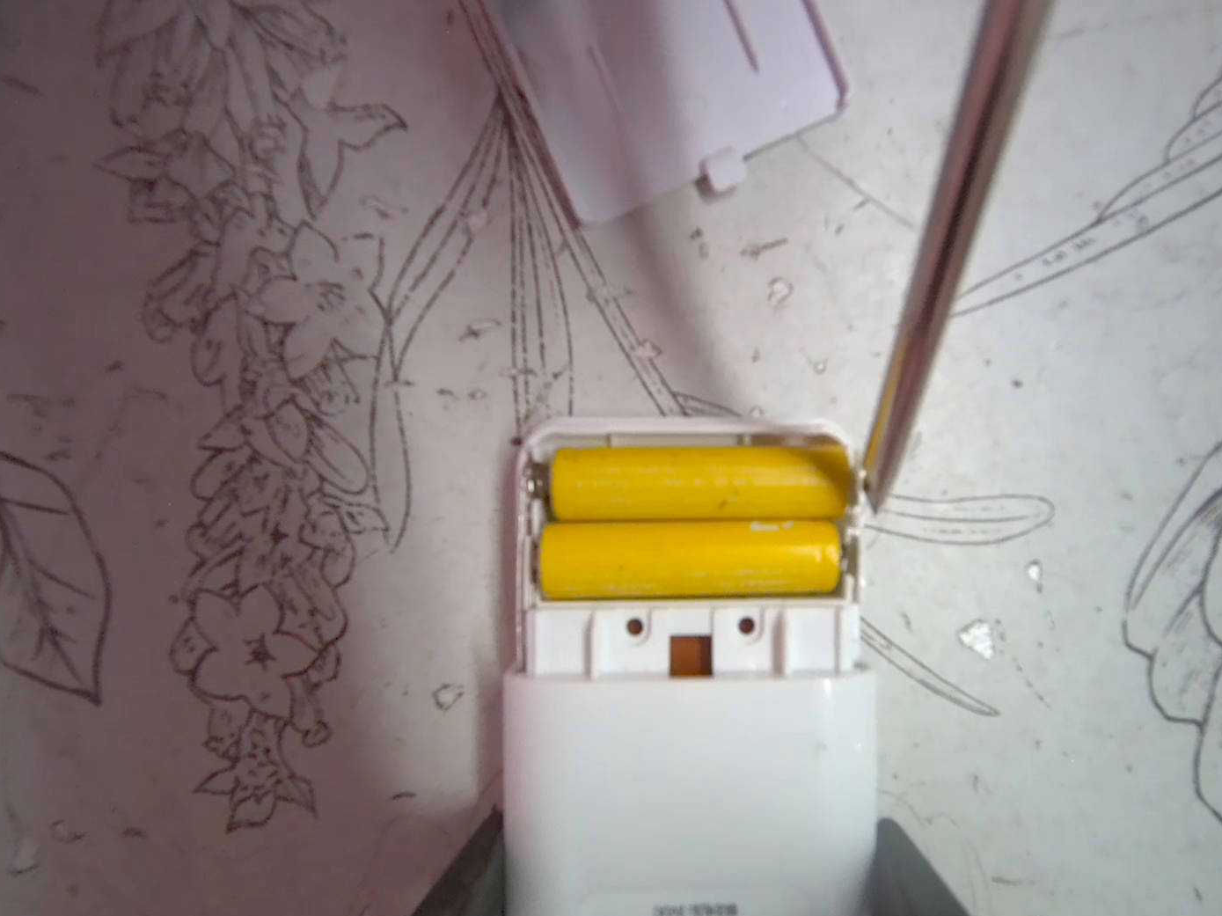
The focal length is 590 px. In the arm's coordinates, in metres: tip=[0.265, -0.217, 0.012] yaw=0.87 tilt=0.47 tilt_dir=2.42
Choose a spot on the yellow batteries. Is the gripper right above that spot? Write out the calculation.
Yellow batteries: pixel (696, 520)
Going straight down, the gripper lands at: (684, 859)
Gap right in the image ≈ 0.001 m
Gap up in the image ≈ 0.050 m
Image right, in the arm's axes = (cos(yaw), sin(yaw)) = (cos(0.87), sin(0.87)) = (0.645, 0.764)
Image up, in the arm's axes = (-sin(yaw), cos(yaw)) = (-0.764, 0.645)
Move = gap right * image right + gap up * image up = 0.001 * (0.645, 0.764) + 0.050 * (-0.764, 0.645) = (-0.038, 0.033) m
New position = tip + move = (0.265, -0.217) + (-0.038, 0.033) = (0.227, -0.184) m
Distance to move = sqrt((-0.038)^2 + 0.033^2) = 0.050 m
Lined up (within 0.02 m)? 0.050 >= 0.02, so no
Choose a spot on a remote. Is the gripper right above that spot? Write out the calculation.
Remote: pixel (689, 803)
Going straight down, the gripper lands at: (684, 859)
Gap right in the image ≈ 0.000 m
Gap up in the image ≈ 0.014 m
Image right, in the arm's axes = (cos(yaw), sin(yaw)) = (cos(0.87), sin(0.87)) = (0.645, 0.764)
Image up, in the arm's axes = (-sin(yaw), cos(yaw)) = (-0.764, 0.645)
Move = gap right * image right + gap up * image up = 0.000 * (0.645, 0.764) + 0.014 * (-0.764, 0.645) = (-0.011, 0.009) m
New position = tip + move = (0.265, -0.217) + (-0.011, 0.009) = (0.254, -0.208) m
Distance to move = sqrt((-0.011)^2 + 0.009^2) = 0.014 m
Lined up (within 0.02 m)? 0.014 < 0.02, so yes
